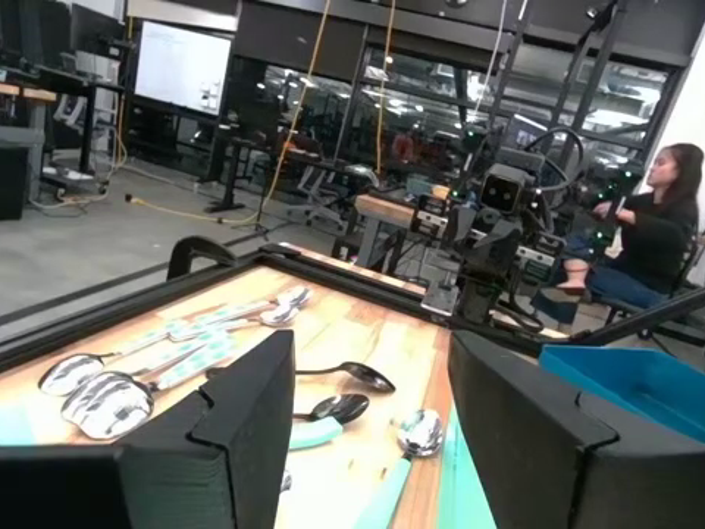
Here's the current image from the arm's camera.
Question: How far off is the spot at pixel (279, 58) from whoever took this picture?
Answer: 496cm

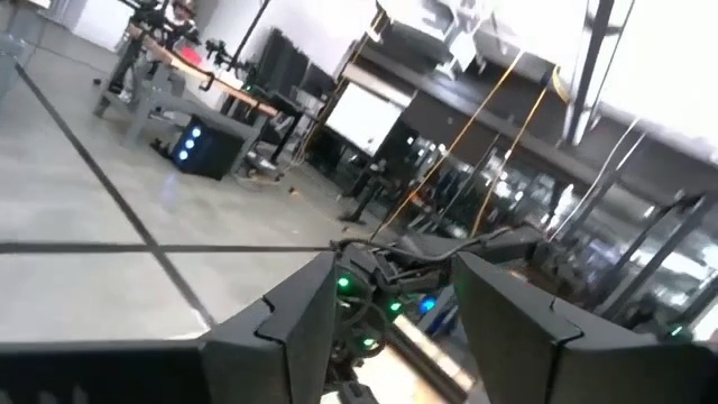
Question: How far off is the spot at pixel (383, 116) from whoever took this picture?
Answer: 512cm

